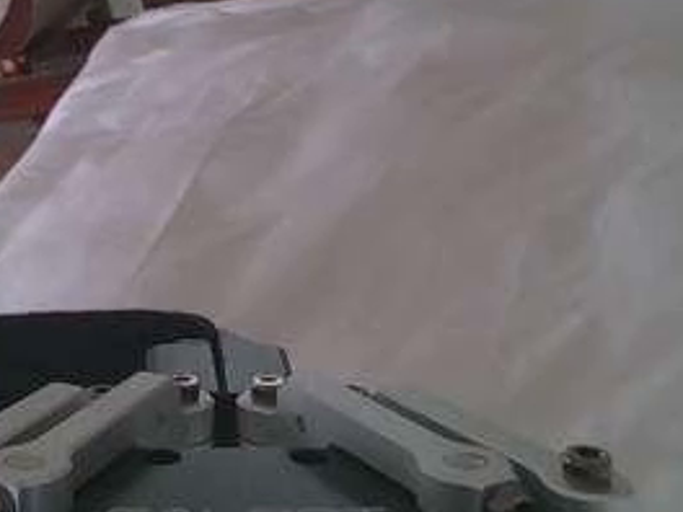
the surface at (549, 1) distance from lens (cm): 126
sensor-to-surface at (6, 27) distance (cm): 291
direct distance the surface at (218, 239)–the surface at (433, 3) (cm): 56
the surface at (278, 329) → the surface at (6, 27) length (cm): 244
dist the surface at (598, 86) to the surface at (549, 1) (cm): 28
